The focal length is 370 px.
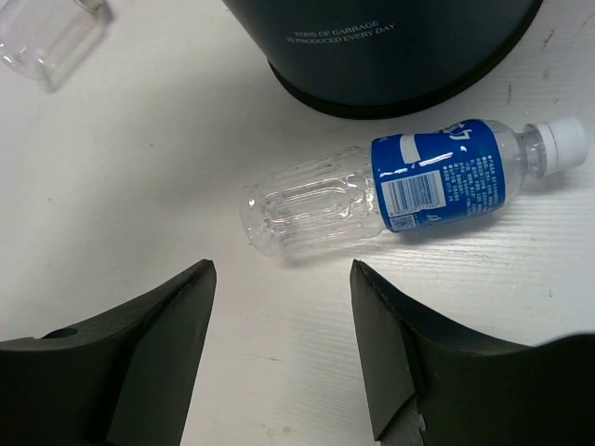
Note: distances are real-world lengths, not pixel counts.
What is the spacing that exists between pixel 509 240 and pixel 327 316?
0.137 meters

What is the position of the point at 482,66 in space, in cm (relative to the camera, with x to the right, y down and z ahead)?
(13.2, -11.6, 25.7)

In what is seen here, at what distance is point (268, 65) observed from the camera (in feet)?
1.115

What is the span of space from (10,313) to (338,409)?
40.7 cm

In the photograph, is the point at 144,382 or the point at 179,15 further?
the point at 179,15

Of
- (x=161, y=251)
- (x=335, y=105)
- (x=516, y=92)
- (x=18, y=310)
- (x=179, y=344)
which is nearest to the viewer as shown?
(x=179, y=344)

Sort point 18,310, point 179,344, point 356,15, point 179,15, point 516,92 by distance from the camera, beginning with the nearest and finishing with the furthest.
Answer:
1. point 179,344
2. point 356,15
3. point 516,92
4. point 179,15
5. point 18,310

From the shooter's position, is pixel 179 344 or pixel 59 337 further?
pixel 179 344

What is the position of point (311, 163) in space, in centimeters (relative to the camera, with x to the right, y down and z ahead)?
(1.2, -5.4, 30.5)

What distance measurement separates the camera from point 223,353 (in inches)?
12.16

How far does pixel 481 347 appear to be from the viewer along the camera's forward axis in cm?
6.4

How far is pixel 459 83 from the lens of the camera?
26.2 cm

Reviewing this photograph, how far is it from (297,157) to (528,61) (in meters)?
0.181

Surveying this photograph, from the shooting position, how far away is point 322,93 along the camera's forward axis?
282mm

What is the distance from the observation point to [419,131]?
0.275 meters

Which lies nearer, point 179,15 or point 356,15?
point 356,15

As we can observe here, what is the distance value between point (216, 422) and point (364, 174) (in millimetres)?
238

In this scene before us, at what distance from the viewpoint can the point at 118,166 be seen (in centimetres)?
39.6

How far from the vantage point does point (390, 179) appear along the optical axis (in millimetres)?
213

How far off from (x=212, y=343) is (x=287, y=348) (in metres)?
0.072

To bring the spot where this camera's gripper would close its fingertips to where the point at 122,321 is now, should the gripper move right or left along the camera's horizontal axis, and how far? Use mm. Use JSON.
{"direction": "left", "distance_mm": 34}

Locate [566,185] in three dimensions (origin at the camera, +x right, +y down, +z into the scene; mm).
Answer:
(173, -28, 232)

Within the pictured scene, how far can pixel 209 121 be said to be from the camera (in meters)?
0.357

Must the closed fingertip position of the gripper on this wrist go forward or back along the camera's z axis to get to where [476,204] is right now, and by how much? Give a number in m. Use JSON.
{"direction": "forward", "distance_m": 0.059}

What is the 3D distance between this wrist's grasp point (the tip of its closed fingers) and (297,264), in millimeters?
147

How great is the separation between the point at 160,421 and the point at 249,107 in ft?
0.972

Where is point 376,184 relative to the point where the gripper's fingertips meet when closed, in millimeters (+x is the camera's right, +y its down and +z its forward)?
(53, -43, 69)
